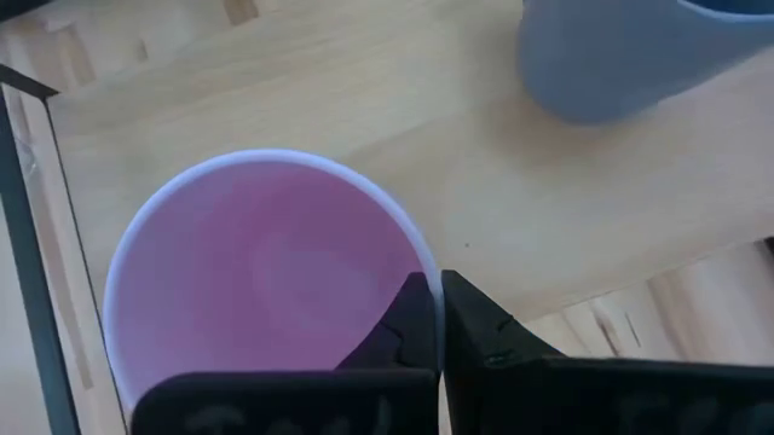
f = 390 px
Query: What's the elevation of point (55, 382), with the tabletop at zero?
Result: 0.034m
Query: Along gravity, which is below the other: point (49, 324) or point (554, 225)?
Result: Point (554, 225)
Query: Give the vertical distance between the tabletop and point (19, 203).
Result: 0.033m
